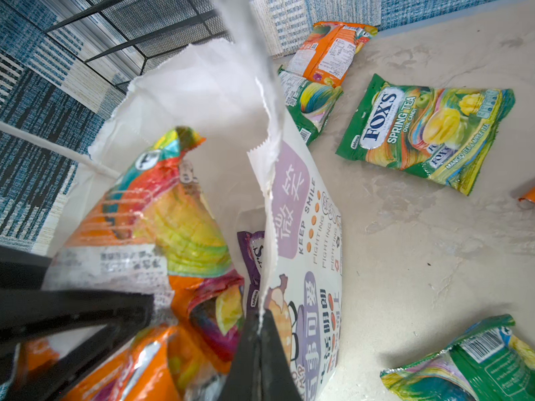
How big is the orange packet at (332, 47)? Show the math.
Physical span ≈ 11.7 cm
Opposite edges: (311, 80), (349, 23)
Span in the image = √((349 − 311)² + (80 − 23)²) = 69 px
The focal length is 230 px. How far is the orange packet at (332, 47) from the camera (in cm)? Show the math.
Depth = focal length × physical span / span in the image = 230 × 11.7 / 69 = 39.0 cm
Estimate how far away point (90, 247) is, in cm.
8.1
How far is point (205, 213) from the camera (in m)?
0.094
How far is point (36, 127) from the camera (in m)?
0.493
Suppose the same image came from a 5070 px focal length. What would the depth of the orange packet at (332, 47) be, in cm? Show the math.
Depth = focal length × physical span / span in the image = 5070 × 11.7 / 69 = 859.7 cm
